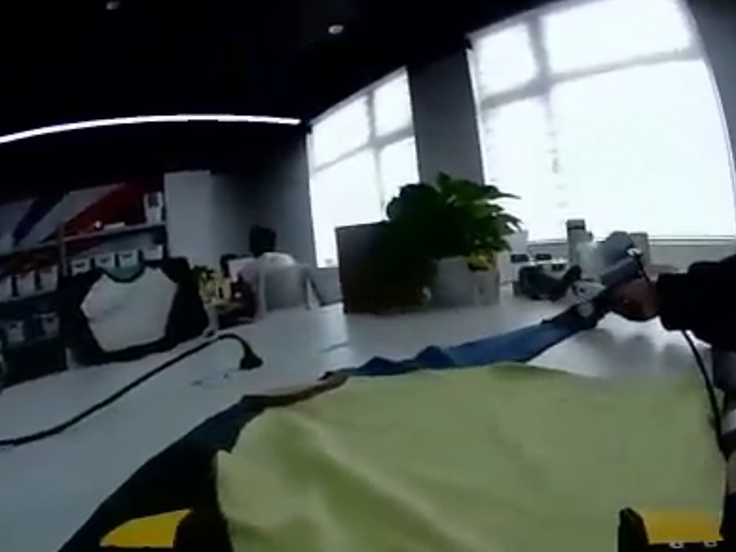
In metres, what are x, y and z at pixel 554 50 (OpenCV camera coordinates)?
(1.220, -1.644, 2.253)

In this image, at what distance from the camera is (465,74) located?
110.69 inches

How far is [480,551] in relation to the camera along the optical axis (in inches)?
5.87

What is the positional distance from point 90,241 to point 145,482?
16.803ft

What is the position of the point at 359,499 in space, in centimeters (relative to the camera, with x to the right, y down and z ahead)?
(-0.8, 12.7, 20.3)

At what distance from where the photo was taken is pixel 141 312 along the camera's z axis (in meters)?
1.059

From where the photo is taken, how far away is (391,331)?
0.788 m

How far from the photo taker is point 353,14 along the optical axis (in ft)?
8.394

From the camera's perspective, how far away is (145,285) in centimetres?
110.7

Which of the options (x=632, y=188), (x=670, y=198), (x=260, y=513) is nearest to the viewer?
(x=260, y=513)

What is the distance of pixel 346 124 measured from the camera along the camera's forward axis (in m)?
4.094

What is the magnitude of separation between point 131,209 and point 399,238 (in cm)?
476.1

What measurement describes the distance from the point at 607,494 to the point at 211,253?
215.38 inches

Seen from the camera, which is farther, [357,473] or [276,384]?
[276,384]

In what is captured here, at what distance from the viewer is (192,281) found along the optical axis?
46.83 inches

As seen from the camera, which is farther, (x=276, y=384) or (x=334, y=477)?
(x=276, y=384)

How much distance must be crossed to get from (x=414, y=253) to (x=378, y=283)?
0.142m

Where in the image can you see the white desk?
(21, 496)
